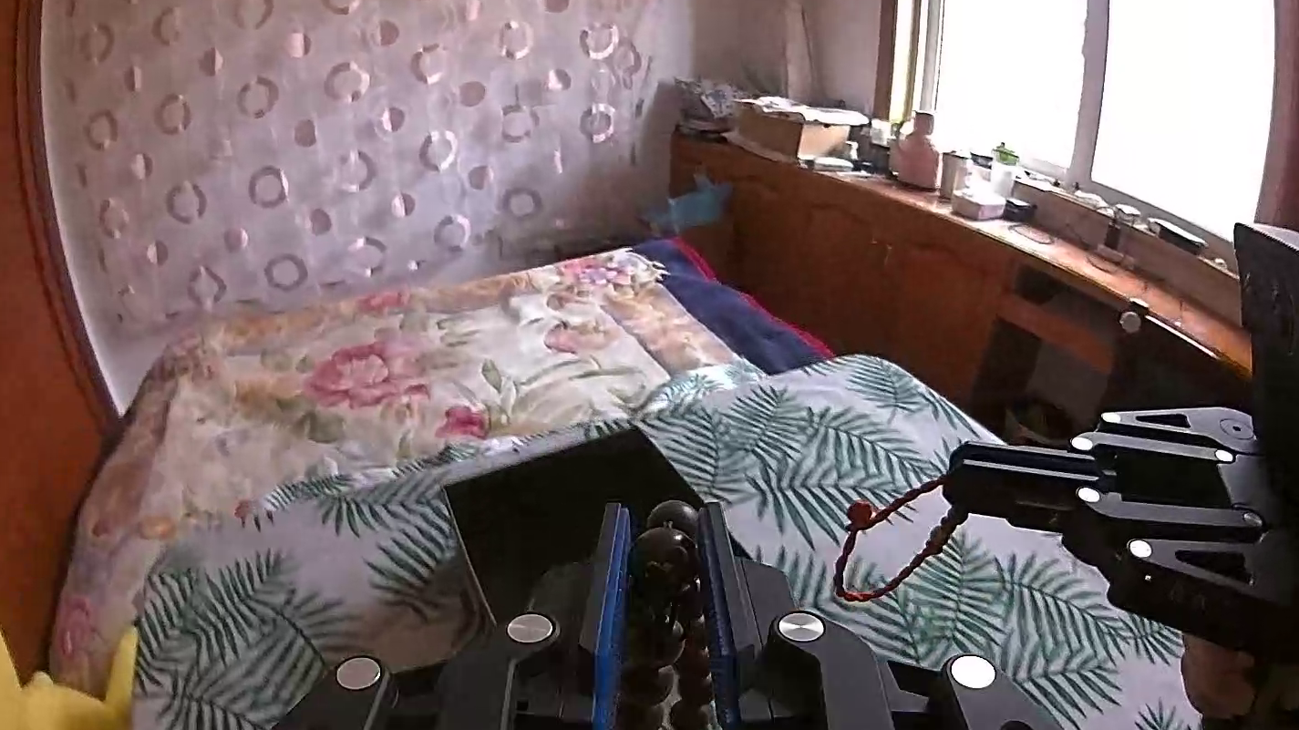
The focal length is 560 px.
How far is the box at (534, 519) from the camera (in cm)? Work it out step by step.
True size: about 13.1 cm
Edge pixels: (468, 558), (657, 449)
Size in pixels = sqrt((657 - 468)^2 + (558 - 449)^2) = 218 px
Depth = focal length * true size / size in pixels = 560 * 13.1 / 218 = 33.7 cm
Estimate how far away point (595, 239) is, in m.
2.217
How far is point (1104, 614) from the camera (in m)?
0.271
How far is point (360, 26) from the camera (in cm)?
138.4
